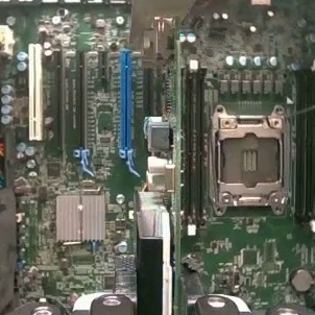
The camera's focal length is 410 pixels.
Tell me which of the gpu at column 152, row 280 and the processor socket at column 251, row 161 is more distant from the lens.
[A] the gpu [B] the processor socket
B
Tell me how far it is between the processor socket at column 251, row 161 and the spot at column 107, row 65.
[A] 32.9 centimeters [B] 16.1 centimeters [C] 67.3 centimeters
B
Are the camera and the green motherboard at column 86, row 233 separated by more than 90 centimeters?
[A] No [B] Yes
A
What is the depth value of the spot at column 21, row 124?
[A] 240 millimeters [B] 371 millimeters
B
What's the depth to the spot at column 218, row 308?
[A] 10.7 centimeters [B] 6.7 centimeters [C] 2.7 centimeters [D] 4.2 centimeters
A
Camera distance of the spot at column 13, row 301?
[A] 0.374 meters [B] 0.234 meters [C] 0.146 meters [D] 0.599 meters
A
